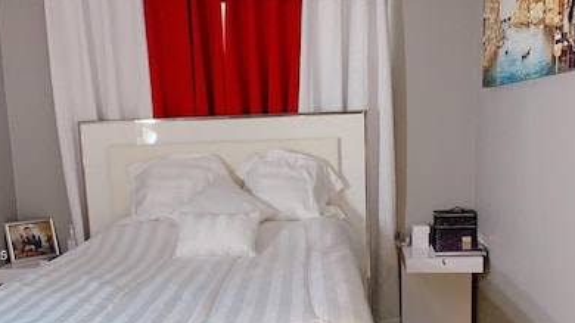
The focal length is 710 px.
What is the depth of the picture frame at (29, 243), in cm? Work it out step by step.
Endpoints: (6, 243), (57, 237)
Real span ~ 30.4 cm
Span in the image = sqrt((57 - 6)**2 + (243 - 237)**2) = 51 px
Depth = focal length * real span / span in the image = 710 * 30.4 / 51 = 423.2 cm
